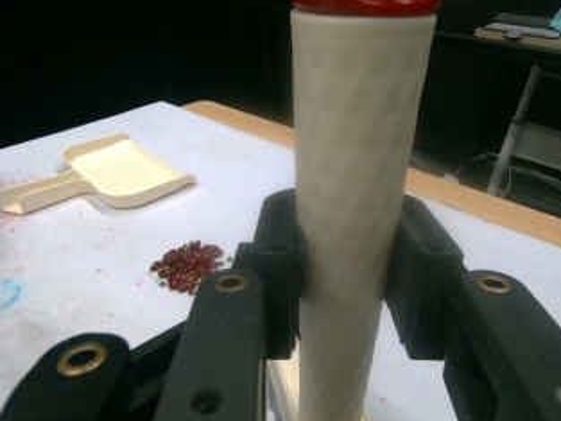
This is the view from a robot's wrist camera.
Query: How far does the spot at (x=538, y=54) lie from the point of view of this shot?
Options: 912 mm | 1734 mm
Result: 912 mm
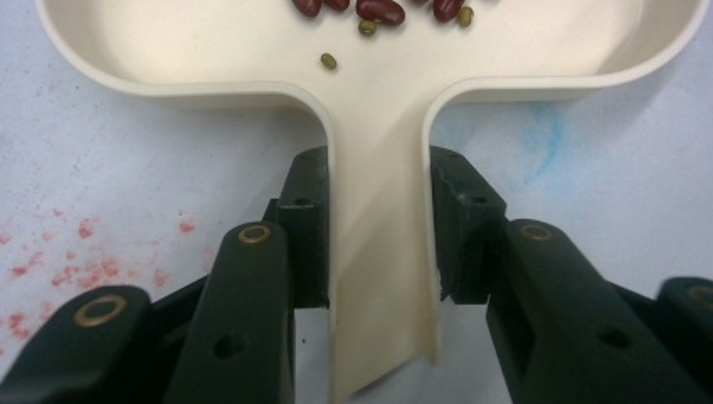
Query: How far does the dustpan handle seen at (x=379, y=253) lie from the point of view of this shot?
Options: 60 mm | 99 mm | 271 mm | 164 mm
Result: 99 mm
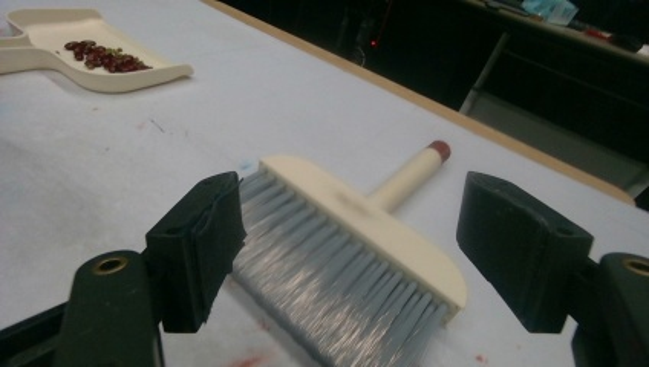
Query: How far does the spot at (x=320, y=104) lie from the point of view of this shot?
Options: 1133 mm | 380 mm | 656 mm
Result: 380 mm
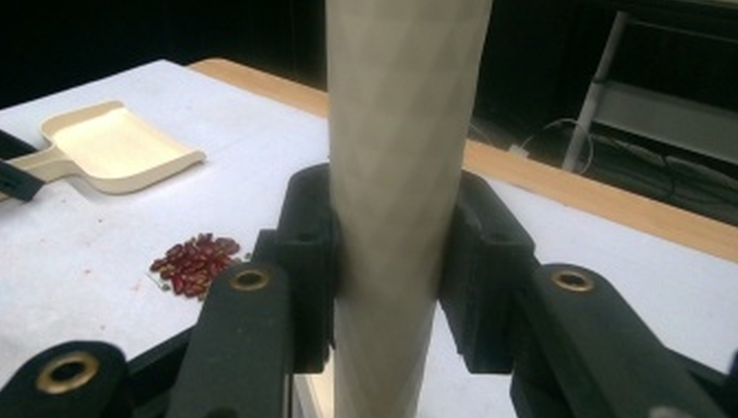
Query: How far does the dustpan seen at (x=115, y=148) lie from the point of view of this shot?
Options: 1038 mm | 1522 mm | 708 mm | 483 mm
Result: 483 mm
